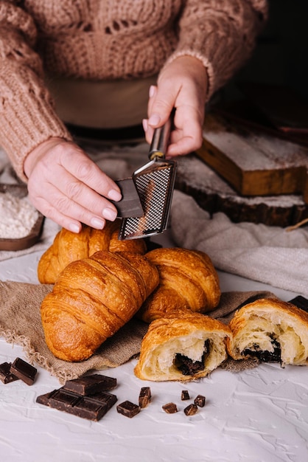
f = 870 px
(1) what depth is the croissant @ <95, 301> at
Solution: I'd say 35.5 in.
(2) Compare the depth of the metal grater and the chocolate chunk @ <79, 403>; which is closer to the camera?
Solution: Going with the chocolate chunk.
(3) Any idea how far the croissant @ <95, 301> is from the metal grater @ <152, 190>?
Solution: 6.5 in or so.
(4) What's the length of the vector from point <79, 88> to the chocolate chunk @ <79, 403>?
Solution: I get 26.3 in.
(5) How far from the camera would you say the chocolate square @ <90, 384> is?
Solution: Its depth is about 33.6 in.
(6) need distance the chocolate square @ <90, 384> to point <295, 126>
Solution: Straight line: 24.5 in.
